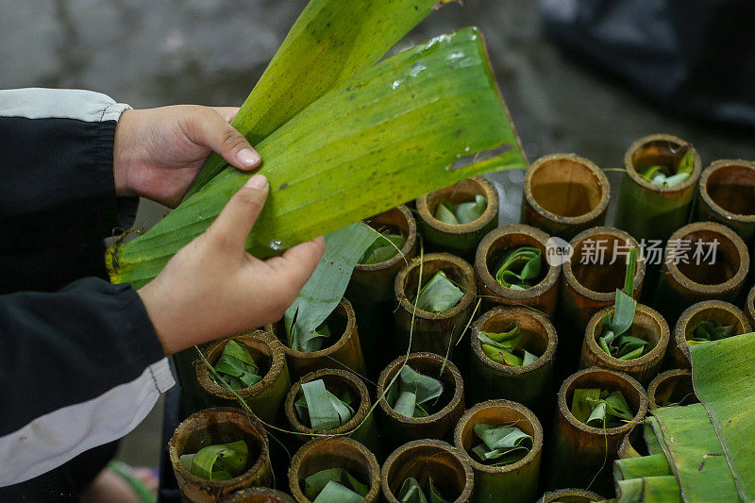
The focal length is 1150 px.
the green banana leaf at (353, 153) long side - 28.6 centimetres
measured depth of the green banana leaf at (353, 153) - 77.6 centimetres
